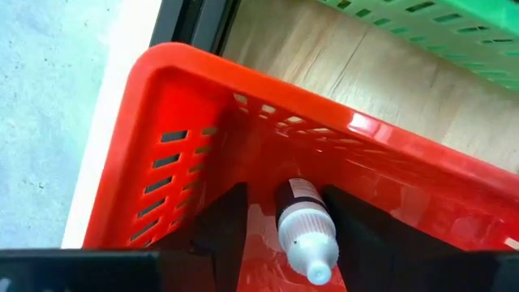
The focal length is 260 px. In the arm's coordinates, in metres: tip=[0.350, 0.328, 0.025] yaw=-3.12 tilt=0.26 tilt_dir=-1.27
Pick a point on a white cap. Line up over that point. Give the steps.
White cap: pixel (306, 231)
Spot straight below the gripper: (286, 194)
Error right in the picture ≈ 0.005 m
Error up in the picture ≈ 0.000 m
Picture right, in the arm's axes = (cos(yaw), sin(yaw)) = (cos(-3.12), sin(-3.12)) = (-1.000, -0.022)
Picture up, in the arm's axes = (-sin(yaw), cos(yaw)) = (0.022, -1.000)
Move = error right × picture right + error up × picture up = 0.005 × (-1.000, -0.022) + 0.000 × (0.022, -1.000) = (-0.005, 0.000) m
New position = tip + move = (0.350, 0.328) + (-0.005, 0.000) = (0.345, 0.328) m
Distance to move = √((-0.005)² + 0.000²) = 0.005 m
Already lined up (within 0.02 m)? 0.005 < 0.02, so yes
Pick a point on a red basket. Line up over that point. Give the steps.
Red basket: pixel (195, 90)
Spot straight below the gripper: (286, 194)
Error right in the picture ≈ -0.023 m
Error up in the picture ≈ 0.038 m
Picture right, in the arm's axes = (cos(yaw), sin(yaw)) = (cos(-3.12), sin(-3.12)) = (-1.000, -0.022)
Picture up, in the arm's axes = (-sin(yaw), cos(yaw)) = (0.022, -1.000)
Move = error right × picture right + error up × picture up = -0.023 × (-1.000, -0.022) + 0.038 × (0.022, -1.000) = (0.024, -0.037) m
New position = tip + move = (0.350, 0.328) + (0.024, -0.037) = (0.374, 0.291) m
Distance to move = √(0.024² + (-0.037)²) = 0.044 m
Already lined up (within 0.02 m)? 0.044 ≥ 0.02, so no
